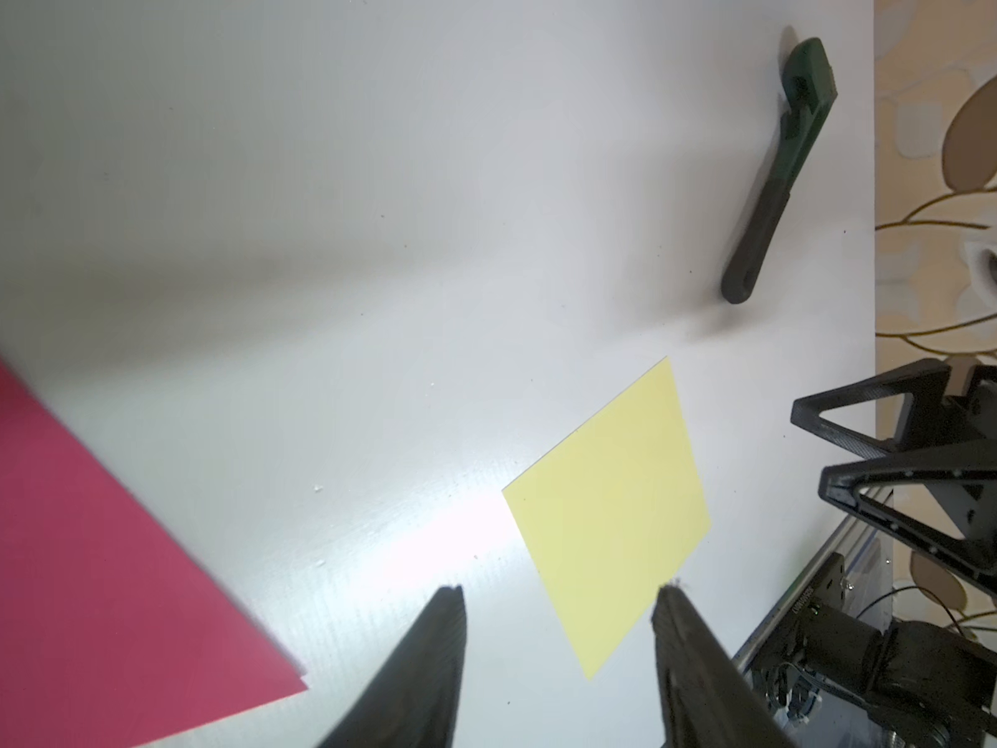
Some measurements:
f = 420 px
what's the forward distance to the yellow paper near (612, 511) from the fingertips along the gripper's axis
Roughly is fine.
~138 millimeters
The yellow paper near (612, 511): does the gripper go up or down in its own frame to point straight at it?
Down
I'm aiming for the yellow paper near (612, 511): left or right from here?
Right
